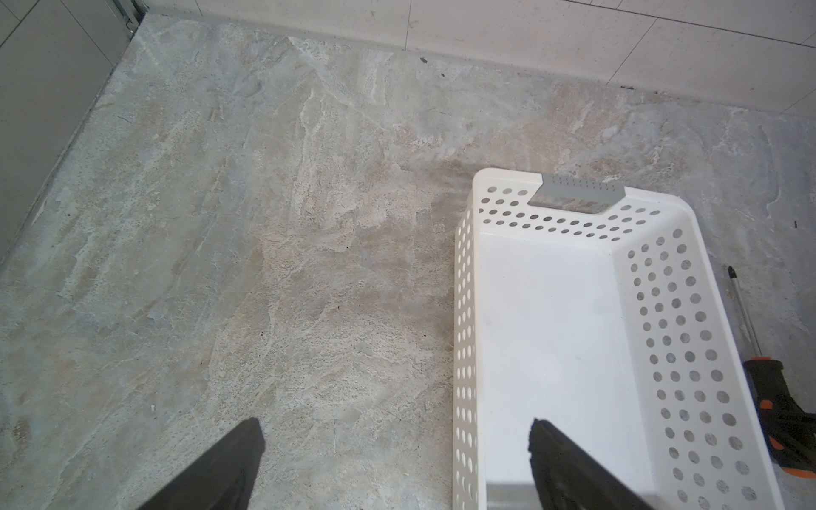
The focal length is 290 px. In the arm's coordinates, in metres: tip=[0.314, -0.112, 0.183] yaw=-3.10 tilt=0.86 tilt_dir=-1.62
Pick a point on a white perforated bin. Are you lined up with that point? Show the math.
White perforated bin: at (662, 330)
Where the gripper would land if lowered straight down: (372, 408)
Offset right in the picture ~ 0.276 m
Offset up in the picture ~ 0.062 m
Picture right, in the arm's axes = (cos(yaw), sin(yaw)) = (cos(-3.10), sin(-3.10)) = (-0.999, -0.042)
Picture up, in the arm's axes = (-sin(yaw), cos(yaw)) = (0.042, -0.999)
Move = offset right * picture right + offset up * picture up = 0.276 * (-0.999, -0.042) + 0.062 * (0.042, -0.999) = (-0.273, -0.074) m
New position = tip + move = (0.314, -0.112) + (-0.273, -0.074) = (0.041, -0.186) m
Length of the move = sqrt((-0.273)**2 + (-0.074)**2) = 0.283 m
Lined up (within 0.02 m)? 0.283 >= 0.02, so no
